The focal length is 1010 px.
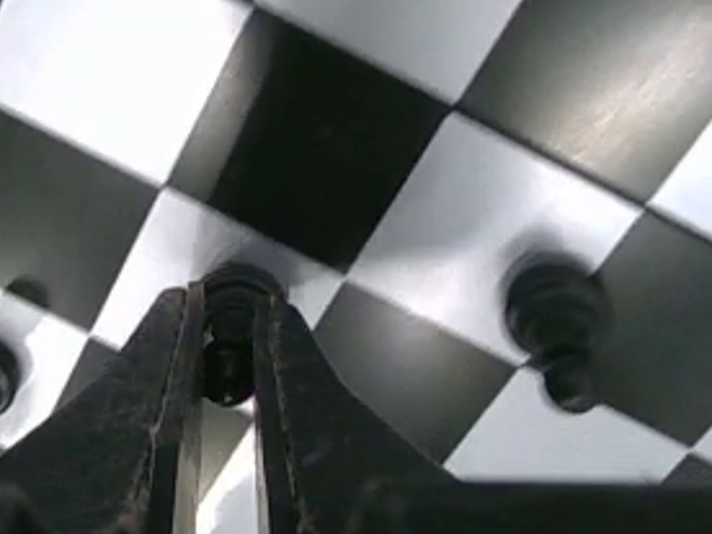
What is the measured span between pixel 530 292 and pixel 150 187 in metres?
0.06

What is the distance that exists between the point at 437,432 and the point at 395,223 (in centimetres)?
3.9

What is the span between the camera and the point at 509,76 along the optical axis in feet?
0.46

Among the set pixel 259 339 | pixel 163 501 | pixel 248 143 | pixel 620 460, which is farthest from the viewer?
pixel 620 460

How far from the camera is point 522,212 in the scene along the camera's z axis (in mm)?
150

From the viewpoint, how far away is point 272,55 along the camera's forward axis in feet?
0.46

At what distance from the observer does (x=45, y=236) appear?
0.16 metres

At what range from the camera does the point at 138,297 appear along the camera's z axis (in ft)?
0.53

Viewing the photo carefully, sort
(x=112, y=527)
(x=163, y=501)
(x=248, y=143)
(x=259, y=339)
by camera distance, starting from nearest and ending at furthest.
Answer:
(x=112, y=527) < (x=163, y=501) < (x=259, y=339) < (x=248, y=143)

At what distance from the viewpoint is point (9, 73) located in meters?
0.14

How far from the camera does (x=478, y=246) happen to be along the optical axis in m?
0.15

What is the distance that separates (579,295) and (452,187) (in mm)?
24

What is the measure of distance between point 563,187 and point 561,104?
1.3 centimetres

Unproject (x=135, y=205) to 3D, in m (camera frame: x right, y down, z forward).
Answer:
(-0.034, -0.010, 0.153)

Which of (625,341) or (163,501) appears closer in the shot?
(163,501)

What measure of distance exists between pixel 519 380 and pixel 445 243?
27 mm

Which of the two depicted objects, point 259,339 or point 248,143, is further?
point 248,143

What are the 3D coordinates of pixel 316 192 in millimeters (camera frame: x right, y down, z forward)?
(-6, -11, 150)

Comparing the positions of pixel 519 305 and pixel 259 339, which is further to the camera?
pixel 519 305

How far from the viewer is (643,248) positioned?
0.15 metres

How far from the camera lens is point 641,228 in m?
0.15

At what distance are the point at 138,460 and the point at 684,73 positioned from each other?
0.09 m

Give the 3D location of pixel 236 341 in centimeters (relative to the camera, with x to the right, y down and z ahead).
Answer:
(-1.7, 1.1, 14.4)
